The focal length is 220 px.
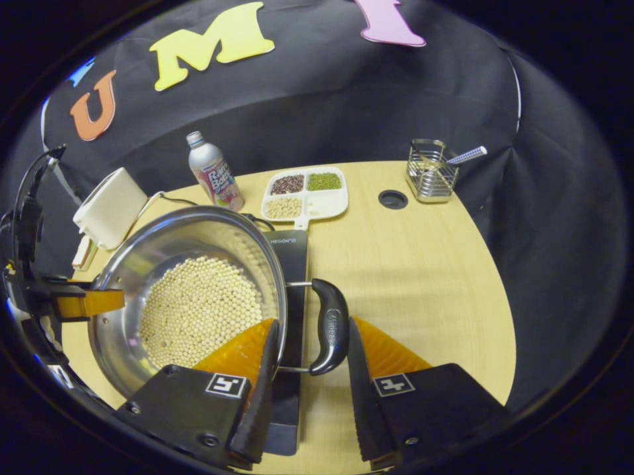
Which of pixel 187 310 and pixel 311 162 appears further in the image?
pixel 311 162

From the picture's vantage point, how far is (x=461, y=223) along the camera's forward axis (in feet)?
0.988

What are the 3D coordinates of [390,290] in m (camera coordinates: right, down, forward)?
(0.092, 0.074, 0.246)

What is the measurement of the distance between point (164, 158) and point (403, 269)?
67.0 cm

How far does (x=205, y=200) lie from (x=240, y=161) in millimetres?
210

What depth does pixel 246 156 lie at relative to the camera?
56.7 cm

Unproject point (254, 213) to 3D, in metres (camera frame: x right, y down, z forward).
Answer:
(-0.113, -0.050, 0.374)

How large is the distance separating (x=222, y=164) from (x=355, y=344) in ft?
1.115

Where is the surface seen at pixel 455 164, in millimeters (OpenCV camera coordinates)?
(219, -131, 265)

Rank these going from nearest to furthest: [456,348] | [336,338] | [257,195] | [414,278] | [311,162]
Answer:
[336,338], [456,348], [414,278], [257,195], [311,162]

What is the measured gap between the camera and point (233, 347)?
0.097m

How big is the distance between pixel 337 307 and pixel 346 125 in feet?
1.840

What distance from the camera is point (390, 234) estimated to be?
0.304 meters

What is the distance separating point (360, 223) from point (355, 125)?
15.07 inches

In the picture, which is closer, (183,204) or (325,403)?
(325,403)

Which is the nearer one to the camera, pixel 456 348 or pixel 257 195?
pixel 456 348

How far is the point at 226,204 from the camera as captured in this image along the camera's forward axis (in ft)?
1.173

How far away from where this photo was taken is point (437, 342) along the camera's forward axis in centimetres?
19.0

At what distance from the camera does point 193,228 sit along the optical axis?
21.2 centimetres

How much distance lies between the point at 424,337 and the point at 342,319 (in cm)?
14.7

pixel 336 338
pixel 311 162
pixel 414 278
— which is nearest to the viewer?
pixel 336 338

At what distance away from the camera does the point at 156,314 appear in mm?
194

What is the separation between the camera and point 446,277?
244mm
